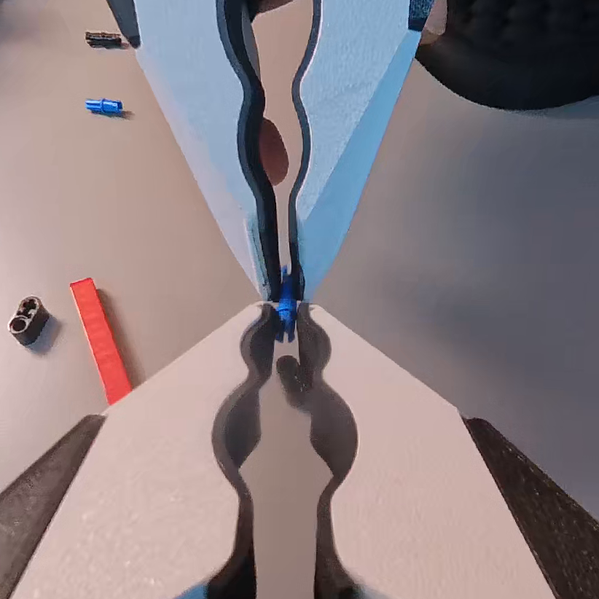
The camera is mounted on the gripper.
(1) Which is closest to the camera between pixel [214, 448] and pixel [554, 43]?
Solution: The nearer one is pixel [214, 448].
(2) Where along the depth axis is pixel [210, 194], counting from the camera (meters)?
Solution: 0.15 m.
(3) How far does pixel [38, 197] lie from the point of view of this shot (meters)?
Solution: It's 0.24 m away.
